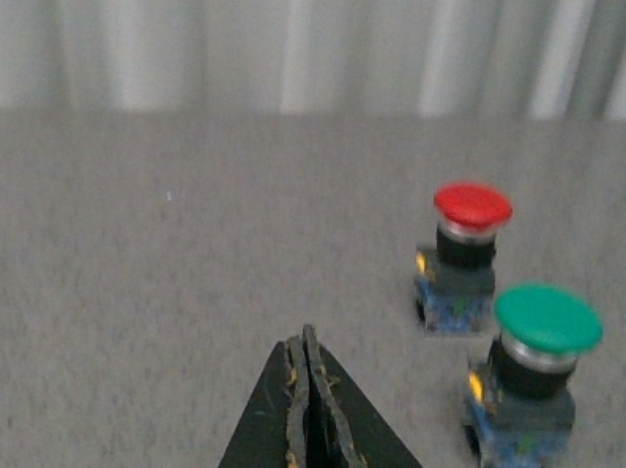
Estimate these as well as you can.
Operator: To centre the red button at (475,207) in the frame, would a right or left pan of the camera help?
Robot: right
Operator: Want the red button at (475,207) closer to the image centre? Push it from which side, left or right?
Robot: right
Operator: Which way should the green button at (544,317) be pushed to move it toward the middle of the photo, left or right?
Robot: left
